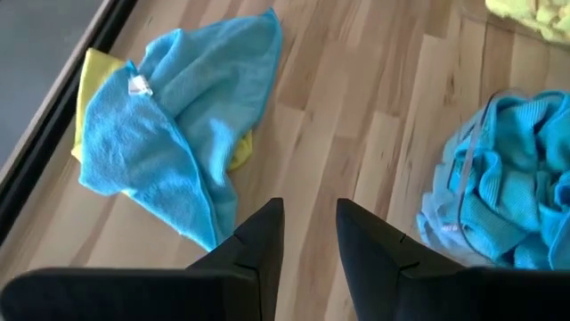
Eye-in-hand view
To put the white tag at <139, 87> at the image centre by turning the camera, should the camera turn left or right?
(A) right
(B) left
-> B
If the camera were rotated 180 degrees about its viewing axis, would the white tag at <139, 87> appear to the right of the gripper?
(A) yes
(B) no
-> A
